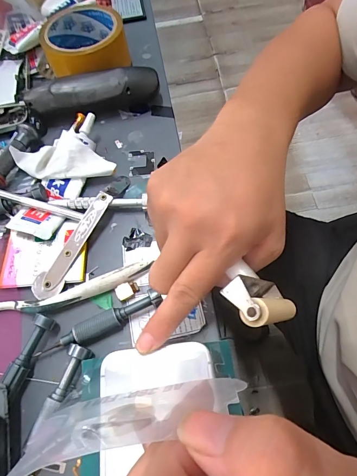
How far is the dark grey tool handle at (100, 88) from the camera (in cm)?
35.3
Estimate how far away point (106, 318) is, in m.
0.25
